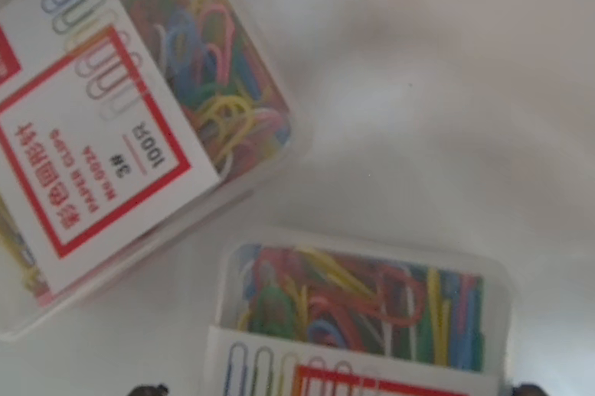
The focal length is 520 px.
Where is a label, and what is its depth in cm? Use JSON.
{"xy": [86, 140], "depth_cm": 9.0}
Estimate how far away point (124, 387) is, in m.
0.111
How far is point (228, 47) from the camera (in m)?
0.096
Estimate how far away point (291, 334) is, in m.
0.085
